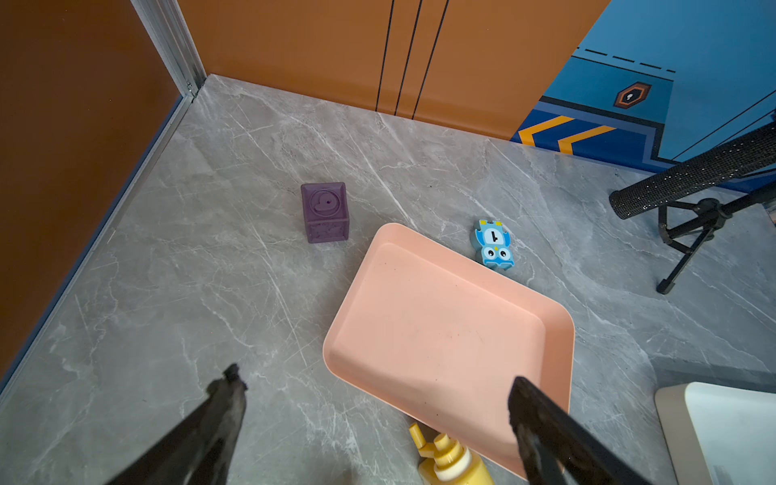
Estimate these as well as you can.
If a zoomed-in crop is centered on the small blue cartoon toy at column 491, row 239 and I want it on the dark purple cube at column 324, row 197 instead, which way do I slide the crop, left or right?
left

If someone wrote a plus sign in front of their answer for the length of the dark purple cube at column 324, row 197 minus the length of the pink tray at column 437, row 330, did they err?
yes

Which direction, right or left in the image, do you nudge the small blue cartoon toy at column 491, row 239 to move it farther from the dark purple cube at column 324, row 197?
right

